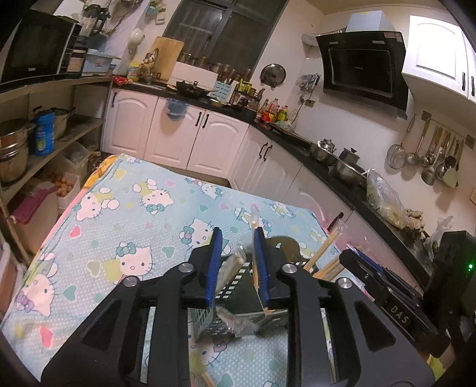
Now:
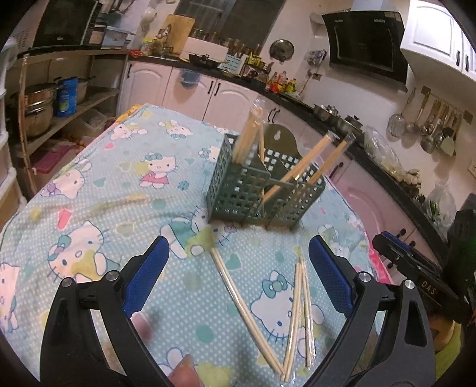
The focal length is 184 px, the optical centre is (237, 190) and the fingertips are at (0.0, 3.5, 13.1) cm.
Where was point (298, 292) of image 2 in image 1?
out of view
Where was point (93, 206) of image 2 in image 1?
[69, 328]
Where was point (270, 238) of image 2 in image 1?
[264, 347]
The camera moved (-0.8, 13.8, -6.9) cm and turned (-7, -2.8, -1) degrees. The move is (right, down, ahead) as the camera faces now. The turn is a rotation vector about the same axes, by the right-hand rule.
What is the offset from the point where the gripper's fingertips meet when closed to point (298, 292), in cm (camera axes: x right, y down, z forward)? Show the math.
In image 1: out of view, so can't triangulate
Depth by eye ≈ 22.8 cm
Right of the camera ≈ 8.8 cm
Down from the camera ≈ 15.0 cm
From the fingertips = (right, down, depth) - fingertips = (8.8, 15.0, 22.8) - (0.0, 3.5, 13.1) = (8.8, 11.5, 9.7) cm
Between the fingers? no
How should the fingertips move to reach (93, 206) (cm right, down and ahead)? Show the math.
In image 1: (69, 328)
Lens distortion: too large to triangulate
Depth by eye ≈ 20.4 cm
Right of the camera ≈ -20.8 cm
Down from the camera ≈ 2.4 cm
From the fingertips = (right, down, depth) - fingertips = (-20.8, 2.4, 20.4) - (0.0, 3.5, 13.1) = (-20.8, -1.1, 7.3) cm
Between the fingers? no
